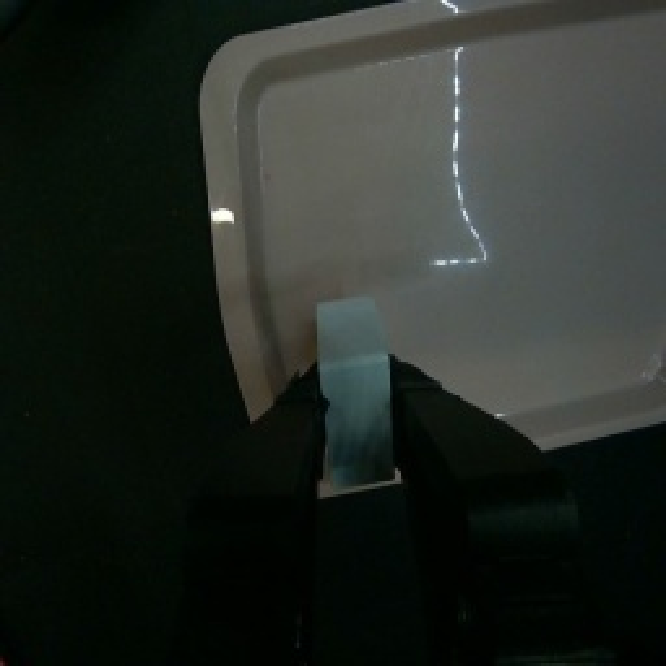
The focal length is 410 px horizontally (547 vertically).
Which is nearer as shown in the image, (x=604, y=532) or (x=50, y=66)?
(x=50, y=66)

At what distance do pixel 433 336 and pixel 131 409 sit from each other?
126mm

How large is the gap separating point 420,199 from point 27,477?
0.18m

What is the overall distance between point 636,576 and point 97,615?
268 mm

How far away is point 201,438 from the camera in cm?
17.3

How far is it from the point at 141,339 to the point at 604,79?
0.629ft

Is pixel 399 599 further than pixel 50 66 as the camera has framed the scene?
Yes

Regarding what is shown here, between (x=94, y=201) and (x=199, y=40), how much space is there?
5.7 centimetres

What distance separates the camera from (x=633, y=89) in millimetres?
153

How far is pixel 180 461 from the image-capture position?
0.17 metres

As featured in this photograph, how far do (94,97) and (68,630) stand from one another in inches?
6.99

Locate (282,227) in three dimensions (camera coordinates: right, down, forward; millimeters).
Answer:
(-20, -29, 153)

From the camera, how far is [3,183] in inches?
5.63

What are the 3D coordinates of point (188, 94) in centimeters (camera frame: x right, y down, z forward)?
(-5.1, -6.2, 14.2)

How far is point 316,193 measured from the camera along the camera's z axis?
0.496 feet

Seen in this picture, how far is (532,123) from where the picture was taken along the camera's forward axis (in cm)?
15.2

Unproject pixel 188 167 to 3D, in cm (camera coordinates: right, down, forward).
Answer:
(-5.3, -4.4, 14.8)

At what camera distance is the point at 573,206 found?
0.16 meters

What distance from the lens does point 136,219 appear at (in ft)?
0.49

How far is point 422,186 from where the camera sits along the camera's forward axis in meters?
0.15
